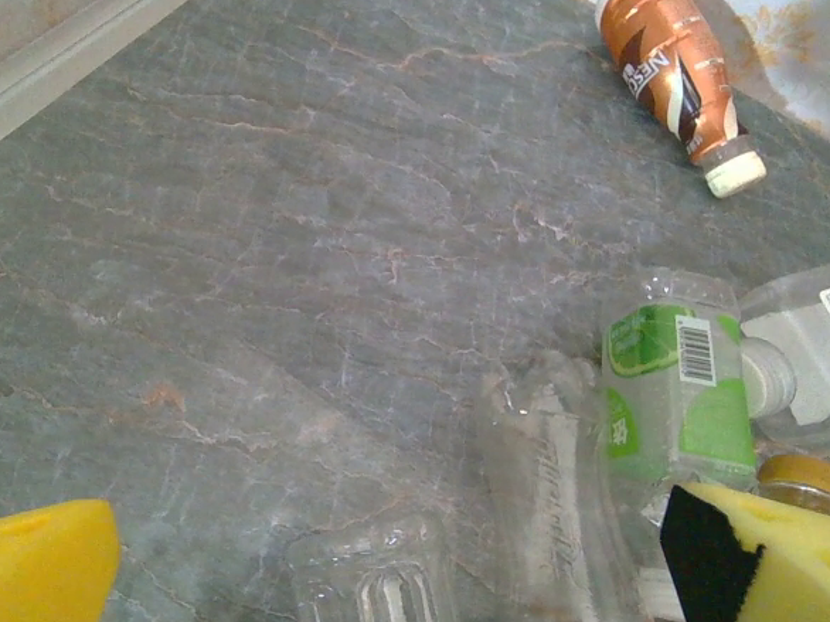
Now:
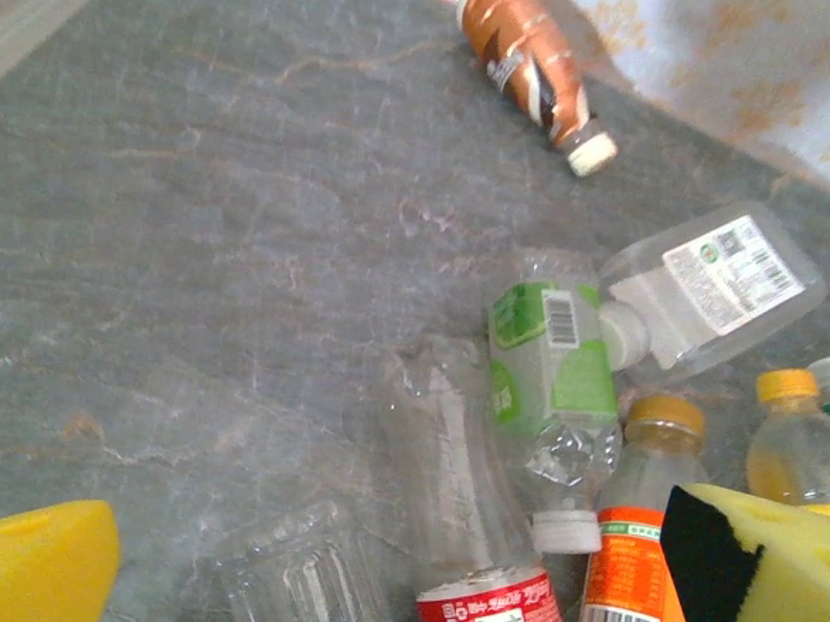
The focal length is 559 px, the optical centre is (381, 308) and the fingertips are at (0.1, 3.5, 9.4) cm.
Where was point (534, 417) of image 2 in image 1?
[656, 458]
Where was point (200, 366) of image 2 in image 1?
[289, 351]
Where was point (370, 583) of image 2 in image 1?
[452, 616]
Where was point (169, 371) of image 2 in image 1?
[257, 353]
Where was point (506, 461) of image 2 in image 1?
[618, 503]
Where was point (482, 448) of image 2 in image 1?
[594, 484]
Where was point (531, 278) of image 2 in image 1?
[663, 301]
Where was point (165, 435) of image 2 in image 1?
[245, 419]
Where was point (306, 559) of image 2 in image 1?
[389, 580]
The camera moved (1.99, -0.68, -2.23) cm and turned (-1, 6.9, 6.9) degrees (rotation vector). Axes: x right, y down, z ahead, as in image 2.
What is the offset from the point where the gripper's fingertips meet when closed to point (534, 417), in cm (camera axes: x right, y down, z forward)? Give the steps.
In image 1: (656, 458)
Lens distortion: small
Corrected for the turn = (656, 458) rotated by (1, -6.9, -6.9) degrees = (590, 412)
Parallax in x = 590 − 534 = 56 px
Pixels from centre = 590 − 381 = 209 px
Depth = (focal length × move right − pixels from centre × move ahead) ÷ parallax = (559 × 1.99 − 209 × (-2.23)) ÷ 56 = (1112.41 − (-466.07)) ÷ 56 = 1578.48 ÷ 56 = 28.2 cm
Right of the camera = (x − centre x) × depth ÷ focal length = (534 − 381) × 28.2 ÷ 559 = 7.7 cm
Down from the camera = (y − centre y) × depth ÷ focal length = (417 − 308) × 28.2 ÷ 559 = 5.5 cm
Offset = (right, down, depth) − fingertips = (7.7, 5.5, 28.2) − (0.1, 3.5, 9.4) = (7.6, 2.0, 18.8) cm
Between the fingers? no
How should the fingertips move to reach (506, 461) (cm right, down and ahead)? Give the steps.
In image 1: (618, 503)
Lens distortion: small
Corrected for the turn = (618, 503) rotated by (1, -6.9, -6.9) degrees = (561, 459)
Parallax in x = 561 − 506 = 55 px
Pixels from centre = 561 − 381 = 180 px
Depth = (focal length × move right − pixels from centre × move ahead) ÷ parallax = (559 × 1.99 − 180 × (-2.23)) ÷ 55 = (1112.41 − (-401.4)) ÷ 55 = 1513.81 ÷ 55 = 27.5 cm
Right of the camera = (x − centre x) × depth ÷ focal length = (506 − 381) × 27.5 ÷ 559 = 6.1 cm
Down from the camera = (y − centre y) × depth ÷ focal length = (461 − 308) × 27.5 ÷ 559 = 7.5 cm
Offset = (right, down, depth) − fingertips = (6.1, 7.5, 27.5) − (0.1, 3.5, 9.4) = (6.0, 4.0, 18.1) cm
Between the fingers? no
